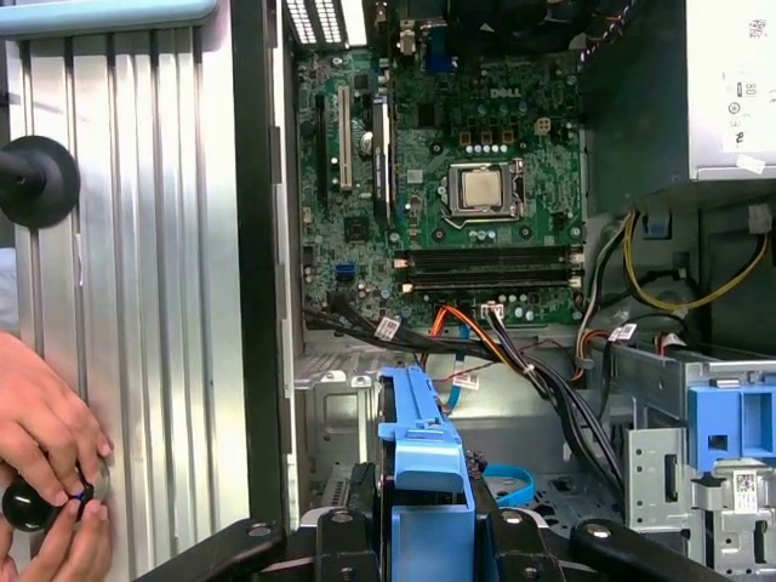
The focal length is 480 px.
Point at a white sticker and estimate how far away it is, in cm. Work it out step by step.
Position in the image: (745, 479)
Edge pixels: (744, 471), (746, 513)
Size in pixels = √((746 − 744)² + (513 − 471)²) = 42 px
True size ≈ 2.4 cm
Distance from the camera = focal length × true size ÷ size in pixels = 480 × 2.4 ÷ 42 = 27.4 cm
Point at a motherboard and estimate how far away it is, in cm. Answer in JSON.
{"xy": [440, 175], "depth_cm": 41.6}
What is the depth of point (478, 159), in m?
0.41
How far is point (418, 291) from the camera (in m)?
0.41
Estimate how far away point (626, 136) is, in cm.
35.0
